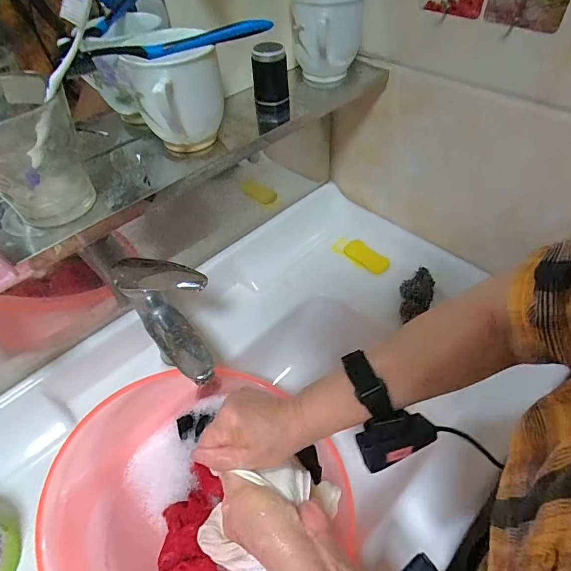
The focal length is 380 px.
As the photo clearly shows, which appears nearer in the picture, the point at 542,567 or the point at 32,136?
the point at 542,567

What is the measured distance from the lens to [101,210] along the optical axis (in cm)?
34.3

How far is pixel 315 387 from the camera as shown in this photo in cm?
38.4

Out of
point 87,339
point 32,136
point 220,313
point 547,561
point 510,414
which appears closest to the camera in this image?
point 547,561

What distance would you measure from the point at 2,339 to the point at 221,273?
0.36 meters

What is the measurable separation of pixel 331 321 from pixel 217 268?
20.3 centimetres

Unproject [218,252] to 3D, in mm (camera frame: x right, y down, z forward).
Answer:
(-109, -54, 631)

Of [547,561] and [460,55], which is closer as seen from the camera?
[547,561]

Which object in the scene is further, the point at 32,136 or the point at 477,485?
the point at 477,485

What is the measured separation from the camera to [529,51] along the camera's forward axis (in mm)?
394

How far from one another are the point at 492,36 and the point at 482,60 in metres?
0.03

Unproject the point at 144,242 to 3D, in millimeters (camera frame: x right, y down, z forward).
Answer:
(-213, -66, 583)

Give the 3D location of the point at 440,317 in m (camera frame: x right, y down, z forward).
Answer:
(0.138, 0.029, 0.342)

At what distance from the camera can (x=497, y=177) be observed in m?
0.48

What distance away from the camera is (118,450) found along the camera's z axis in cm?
49.5

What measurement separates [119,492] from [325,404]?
1.023 feet

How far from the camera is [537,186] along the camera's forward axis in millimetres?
469

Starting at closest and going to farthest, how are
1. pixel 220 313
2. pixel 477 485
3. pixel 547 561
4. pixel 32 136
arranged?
pixel 547 561, pixel 32 136, pixel 477 485, pixel 220 313

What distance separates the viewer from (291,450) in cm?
35.3

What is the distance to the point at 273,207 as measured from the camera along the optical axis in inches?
31.62

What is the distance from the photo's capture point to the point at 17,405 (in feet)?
1.58

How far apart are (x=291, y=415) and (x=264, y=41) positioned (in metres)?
0.39

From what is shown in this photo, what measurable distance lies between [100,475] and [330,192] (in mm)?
563
